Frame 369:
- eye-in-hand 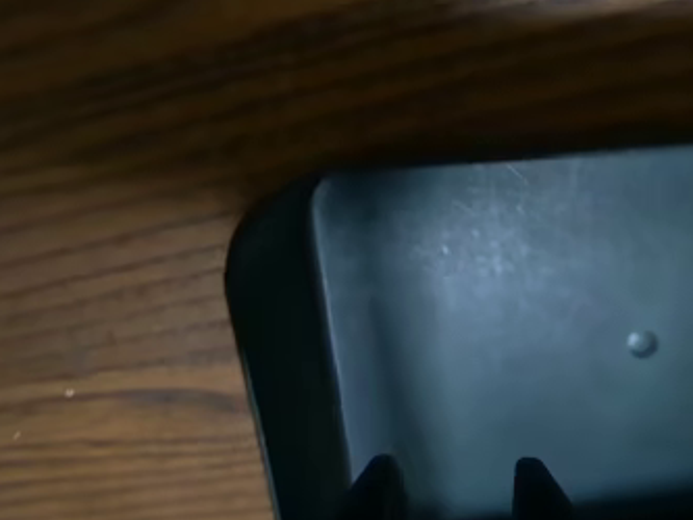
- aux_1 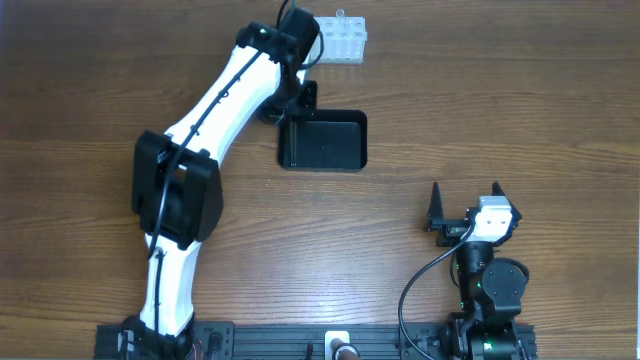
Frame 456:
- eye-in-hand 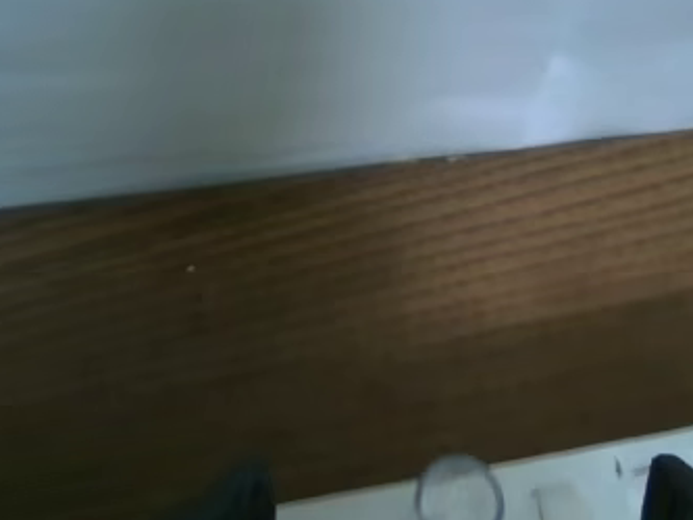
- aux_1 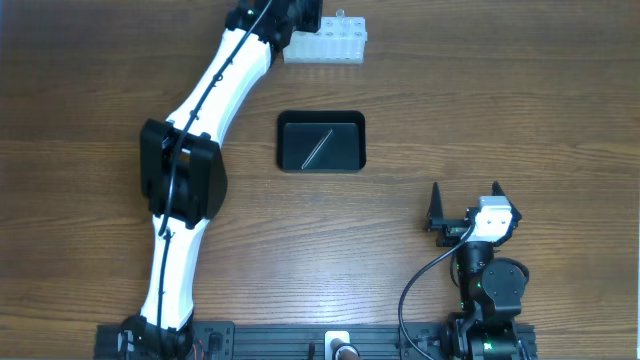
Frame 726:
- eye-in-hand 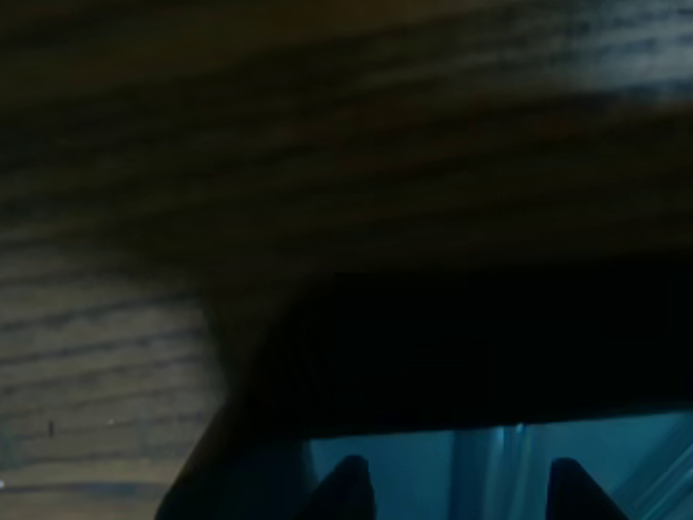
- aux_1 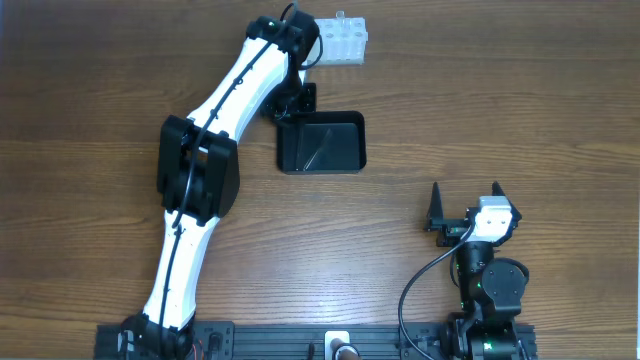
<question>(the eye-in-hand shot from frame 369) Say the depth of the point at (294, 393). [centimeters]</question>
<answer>15.8 cm</answer>
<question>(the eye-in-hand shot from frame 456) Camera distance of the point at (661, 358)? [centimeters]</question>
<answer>25.5 cm</answer>
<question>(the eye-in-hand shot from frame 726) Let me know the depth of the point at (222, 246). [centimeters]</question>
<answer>11.4 cm</answer>
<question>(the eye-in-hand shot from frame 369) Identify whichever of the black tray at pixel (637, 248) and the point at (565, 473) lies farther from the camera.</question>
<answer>the point at (565, 473)</answer>
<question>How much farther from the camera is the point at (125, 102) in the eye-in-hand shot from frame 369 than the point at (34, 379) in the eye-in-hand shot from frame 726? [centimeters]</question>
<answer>2.2 cm</answer>
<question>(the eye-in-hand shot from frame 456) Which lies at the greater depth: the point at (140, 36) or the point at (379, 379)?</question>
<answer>the point at (379, 379)</answer>
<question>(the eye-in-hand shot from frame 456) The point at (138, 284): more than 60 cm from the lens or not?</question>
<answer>no</answer>
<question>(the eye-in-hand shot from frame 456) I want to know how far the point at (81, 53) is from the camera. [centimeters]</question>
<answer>22.5 cm</answer>
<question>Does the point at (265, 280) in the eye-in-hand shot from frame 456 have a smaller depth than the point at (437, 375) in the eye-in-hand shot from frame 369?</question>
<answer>no</answer>
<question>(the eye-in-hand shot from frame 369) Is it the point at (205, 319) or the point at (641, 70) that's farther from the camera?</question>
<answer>the point at (205, 319)</answer>
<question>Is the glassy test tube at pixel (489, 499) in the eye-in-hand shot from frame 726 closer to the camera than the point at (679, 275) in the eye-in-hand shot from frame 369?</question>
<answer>yes</answer>
